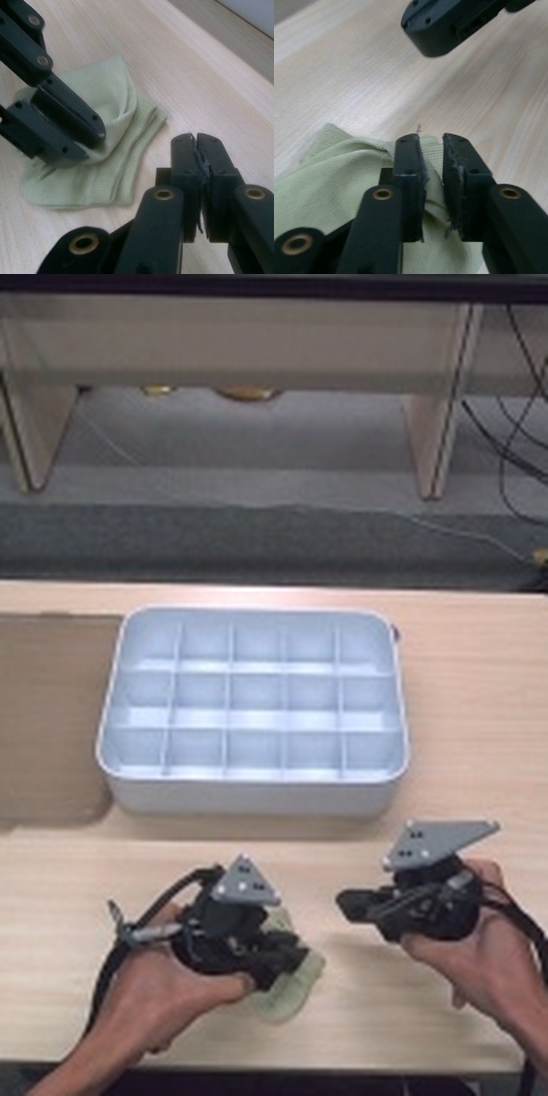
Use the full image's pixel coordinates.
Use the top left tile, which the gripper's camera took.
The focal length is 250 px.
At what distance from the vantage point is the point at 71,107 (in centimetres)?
13.2

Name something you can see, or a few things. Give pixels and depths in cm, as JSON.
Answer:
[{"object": "cloth", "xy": [119, 96], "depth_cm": 17.3}]

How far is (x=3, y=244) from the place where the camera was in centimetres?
15.8

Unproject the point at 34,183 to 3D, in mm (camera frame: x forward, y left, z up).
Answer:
(172, 66, -30)

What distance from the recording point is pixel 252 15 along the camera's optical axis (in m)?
0.184

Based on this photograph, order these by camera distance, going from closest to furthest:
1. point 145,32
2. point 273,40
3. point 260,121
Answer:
point 260,121 → point 273,40 → point 145,32

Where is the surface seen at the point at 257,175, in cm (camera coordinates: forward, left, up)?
(13.5, -6.9, -2.2)

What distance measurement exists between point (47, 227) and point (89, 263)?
0.402ft

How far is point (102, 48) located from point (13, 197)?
0.138 metres

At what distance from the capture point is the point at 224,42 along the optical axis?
0.193m

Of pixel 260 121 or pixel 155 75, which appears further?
pixel 155 75

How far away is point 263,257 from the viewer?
0.144ft

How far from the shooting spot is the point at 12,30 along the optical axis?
0.426 ft

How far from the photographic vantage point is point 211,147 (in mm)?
80

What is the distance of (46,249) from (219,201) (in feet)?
0.400

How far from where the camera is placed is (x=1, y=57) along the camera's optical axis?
0.445 feet

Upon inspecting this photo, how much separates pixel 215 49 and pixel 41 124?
0.143 m

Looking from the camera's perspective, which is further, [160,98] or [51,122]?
[160,98]
